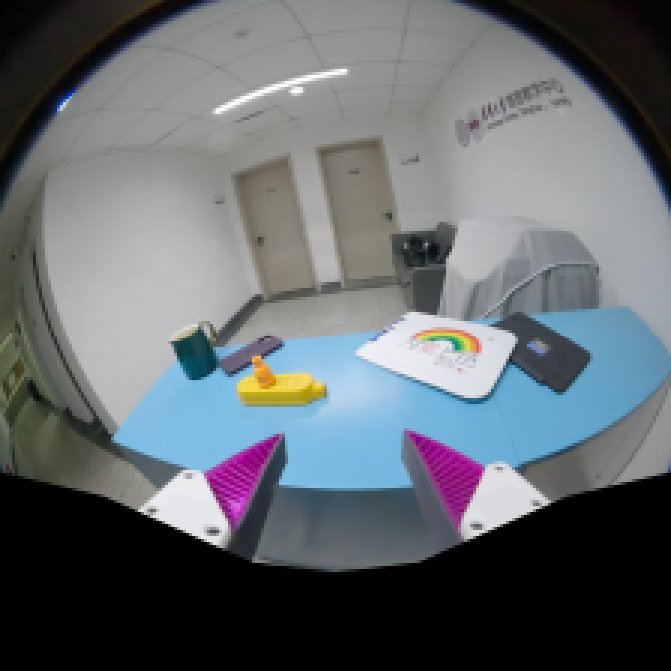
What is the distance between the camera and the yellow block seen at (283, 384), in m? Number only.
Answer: 0.447
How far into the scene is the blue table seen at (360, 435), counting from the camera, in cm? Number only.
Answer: 35.8
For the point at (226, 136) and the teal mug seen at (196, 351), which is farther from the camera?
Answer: point at (226, 136)
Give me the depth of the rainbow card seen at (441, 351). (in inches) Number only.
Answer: 18.5
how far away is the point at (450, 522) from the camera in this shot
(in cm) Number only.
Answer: 6.4
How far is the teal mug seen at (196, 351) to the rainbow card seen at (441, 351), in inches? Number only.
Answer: 20.9
